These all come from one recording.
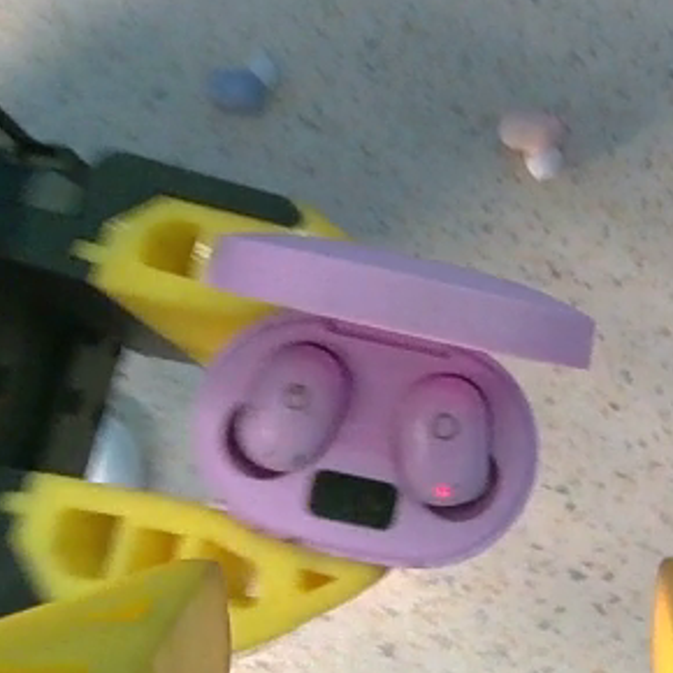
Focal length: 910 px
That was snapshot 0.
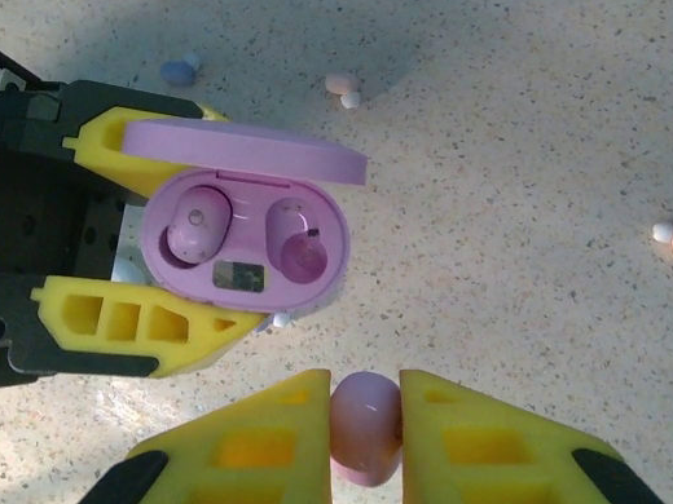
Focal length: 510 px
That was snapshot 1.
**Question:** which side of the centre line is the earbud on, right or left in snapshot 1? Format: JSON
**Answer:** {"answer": "left"}

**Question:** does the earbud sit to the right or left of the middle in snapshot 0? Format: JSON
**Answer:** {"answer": "right"}

